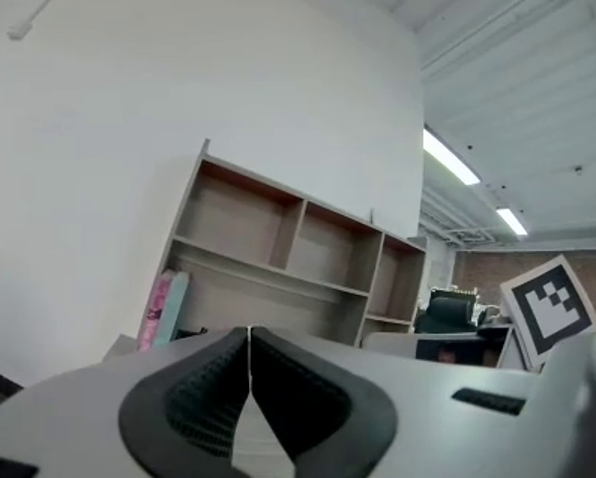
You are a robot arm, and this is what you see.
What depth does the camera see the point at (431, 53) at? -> roughly 145.2 cm
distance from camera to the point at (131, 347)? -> roughly 47.3 cm
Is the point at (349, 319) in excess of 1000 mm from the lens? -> no
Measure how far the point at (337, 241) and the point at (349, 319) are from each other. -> roughly 27.5 cm
